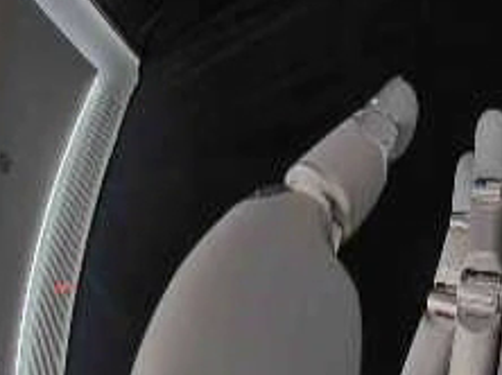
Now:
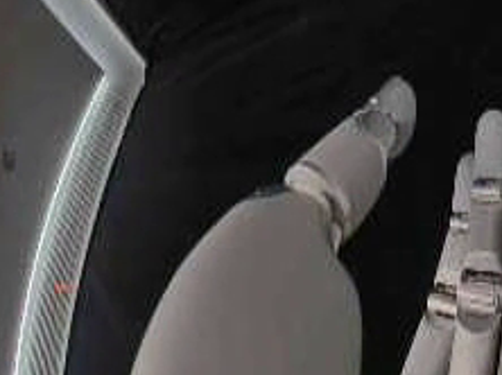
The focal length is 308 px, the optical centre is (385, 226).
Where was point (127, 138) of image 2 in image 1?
[122, 136]
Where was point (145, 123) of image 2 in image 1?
[140, 120]
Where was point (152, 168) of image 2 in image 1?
[148, 164]
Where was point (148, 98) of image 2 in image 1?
[142, 95]
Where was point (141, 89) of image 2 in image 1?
[135, 86]
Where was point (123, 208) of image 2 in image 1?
[119, 206]
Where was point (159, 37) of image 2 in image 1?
[152, 33]
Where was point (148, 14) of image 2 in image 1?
[140, 12]
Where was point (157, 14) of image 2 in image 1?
[150, 11]
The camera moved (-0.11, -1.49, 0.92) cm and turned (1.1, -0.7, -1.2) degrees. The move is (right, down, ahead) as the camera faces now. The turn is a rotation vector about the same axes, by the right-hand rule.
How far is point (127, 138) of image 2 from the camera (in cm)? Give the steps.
Match in image 1: (122, 136)
Lens distortion: too large to triangulate
Depth: about 145.7 cm
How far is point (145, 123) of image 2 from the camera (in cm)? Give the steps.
Match in image 1: (140, 120)
Lens distortion: too large to triangulate
Depth: about 142.4 cm
